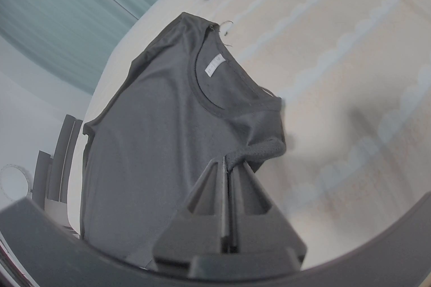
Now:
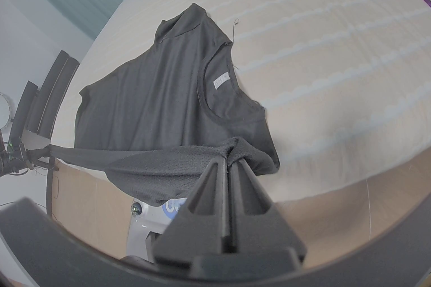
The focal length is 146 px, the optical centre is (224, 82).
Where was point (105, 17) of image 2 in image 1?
[101, 72]
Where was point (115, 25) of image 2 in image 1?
[105, 80]
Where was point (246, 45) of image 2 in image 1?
[257, 65]
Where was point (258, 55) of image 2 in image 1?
[284, 77]
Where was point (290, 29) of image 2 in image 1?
[316, 18]
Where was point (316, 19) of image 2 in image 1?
out of view
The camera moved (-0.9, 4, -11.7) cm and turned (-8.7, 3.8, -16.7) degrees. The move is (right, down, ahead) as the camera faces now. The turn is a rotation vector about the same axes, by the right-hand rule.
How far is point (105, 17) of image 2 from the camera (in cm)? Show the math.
In image 1: (101, 72)
Lens distortion: too large to triangulate
Depth ≈ 161.8 cm
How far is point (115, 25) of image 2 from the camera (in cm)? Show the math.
In image 1: (105, 80)
Lens distortion: too large to triangulate
Depth ≈ 76.1 cm
